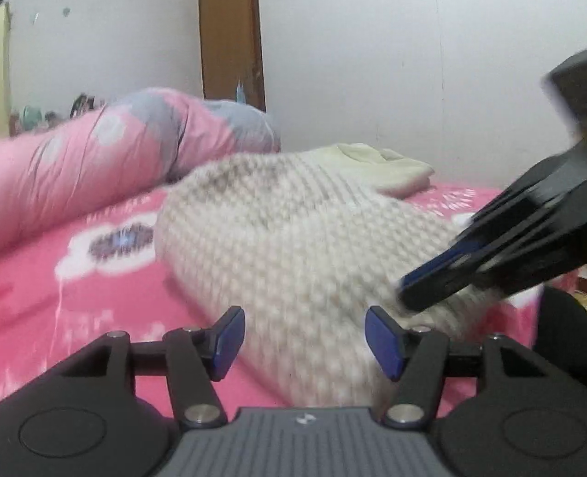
How much more depth does point (x=344, y=362) have than point (x=531, y=357) in m? A rough figure will do. -> 0.12
How far is point (x=468, y=356) from me, looking through this camera in m? A rough figure will do. -> 0.09
nearer the camera? point (x=405, y=304) or point (x=98, y=67) -> point (x=405, y=304)
